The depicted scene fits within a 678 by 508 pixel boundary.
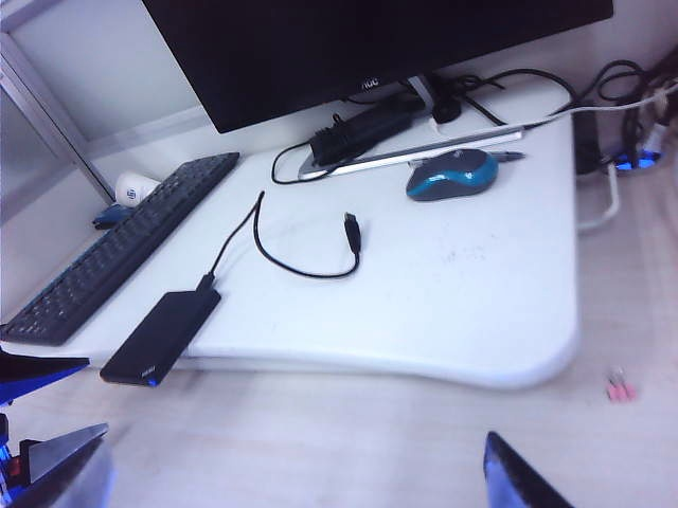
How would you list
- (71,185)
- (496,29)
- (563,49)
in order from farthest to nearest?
(71,185) > (563,49) > (496,29)

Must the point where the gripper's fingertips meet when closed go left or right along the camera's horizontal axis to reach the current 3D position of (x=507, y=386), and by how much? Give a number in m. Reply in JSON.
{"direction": "right", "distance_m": 0.117}

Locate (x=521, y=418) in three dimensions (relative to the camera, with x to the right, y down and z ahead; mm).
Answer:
(127, 120, 349)

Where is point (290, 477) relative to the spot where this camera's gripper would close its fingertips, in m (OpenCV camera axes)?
(-0.034, 0.143, 0.291)

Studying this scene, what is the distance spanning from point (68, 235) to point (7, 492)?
678 mm

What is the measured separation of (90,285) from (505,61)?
62.0 cm

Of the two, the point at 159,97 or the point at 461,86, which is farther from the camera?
the point at 159,97

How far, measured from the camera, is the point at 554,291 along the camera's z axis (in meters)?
0.353

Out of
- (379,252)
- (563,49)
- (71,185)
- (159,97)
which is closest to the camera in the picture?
(379,252)

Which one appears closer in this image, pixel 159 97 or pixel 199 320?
pixel 199 320

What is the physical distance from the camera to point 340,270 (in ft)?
1.577

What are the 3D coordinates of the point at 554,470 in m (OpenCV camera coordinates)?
(0.136, 0.142, 0.314)

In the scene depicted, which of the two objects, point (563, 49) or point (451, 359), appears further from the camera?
point (563, 49)

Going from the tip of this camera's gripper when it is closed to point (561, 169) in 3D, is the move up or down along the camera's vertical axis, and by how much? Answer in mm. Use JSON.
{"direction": "up", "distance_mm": 117}

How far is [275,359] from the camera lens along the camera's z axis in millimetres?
439

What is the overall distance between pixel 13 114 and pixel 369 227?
2.668 ft

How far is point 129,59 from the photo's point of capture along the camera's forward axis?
2.800 ft

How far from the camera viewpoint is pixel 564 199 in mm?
431

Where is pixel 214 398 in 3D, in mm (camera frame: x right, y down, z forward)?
(-133, 149, 493)

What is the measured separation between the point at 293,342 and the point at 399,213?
0.188 meters

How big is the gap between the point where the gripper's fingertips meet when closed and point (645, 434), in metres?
0.304

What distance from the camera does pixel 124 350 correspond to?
49.8cm

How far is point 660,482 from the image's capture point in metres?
0.285

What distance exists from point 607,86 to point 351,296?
1.367 feet

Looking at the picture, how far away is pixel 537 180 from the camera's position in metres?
0.468

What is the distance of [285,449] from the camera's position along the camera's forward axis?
1.344ft

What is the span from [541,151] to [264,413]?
38.2 centimetres
